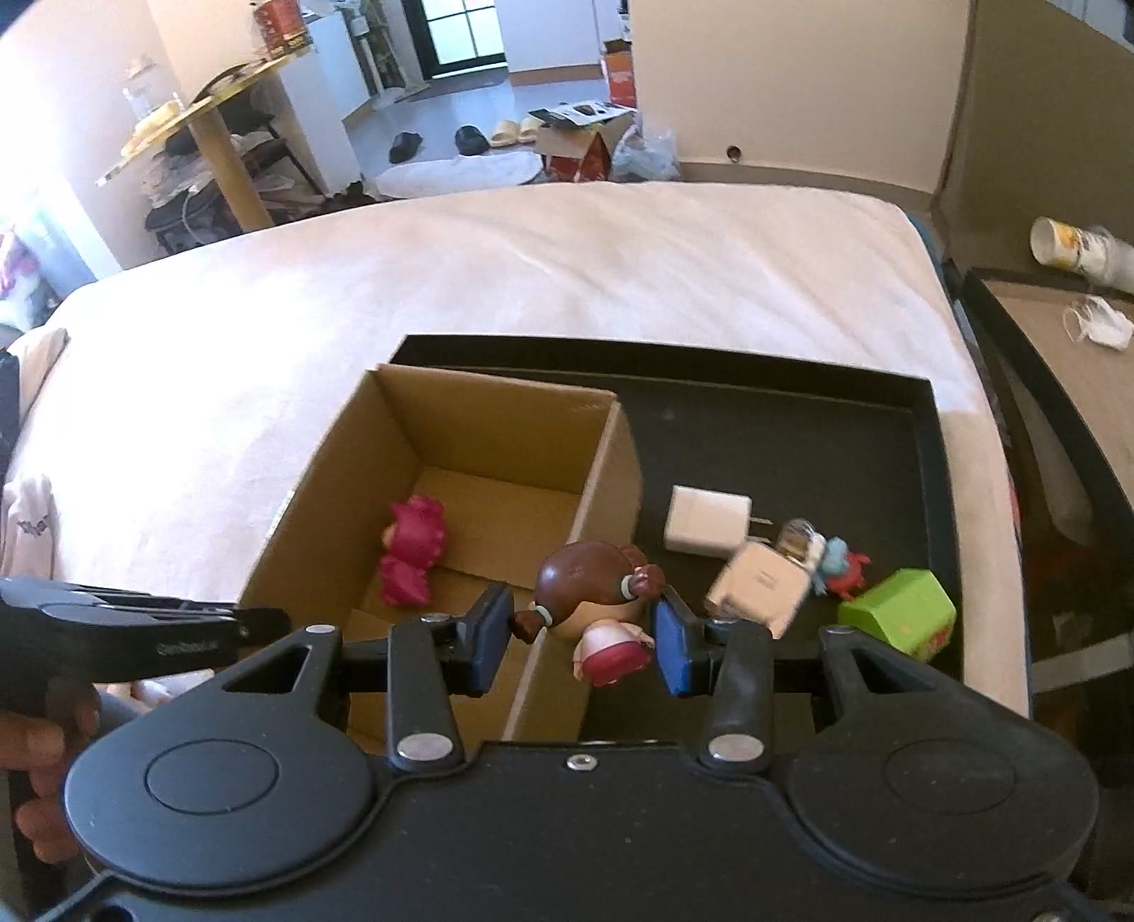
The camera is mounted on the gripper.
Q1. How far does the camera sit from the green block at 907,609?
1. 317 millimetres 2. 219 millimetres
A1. 2

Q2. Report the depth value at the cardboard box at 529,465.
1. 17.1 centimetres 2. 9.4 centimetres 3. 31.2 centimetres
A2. 3

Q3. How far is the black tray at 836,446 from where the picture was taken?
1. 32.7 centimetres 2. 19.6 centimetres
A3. 1

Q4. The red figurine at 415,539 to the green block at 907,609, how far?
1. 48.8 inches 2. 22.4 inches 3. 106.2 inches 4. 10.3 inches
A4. 4

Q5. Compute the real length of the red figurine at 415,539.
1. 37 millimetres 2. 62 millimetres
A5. 2

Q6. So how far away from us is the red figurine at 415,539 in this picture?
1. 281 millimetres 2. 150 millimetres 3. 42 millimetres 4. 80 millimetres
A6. 1

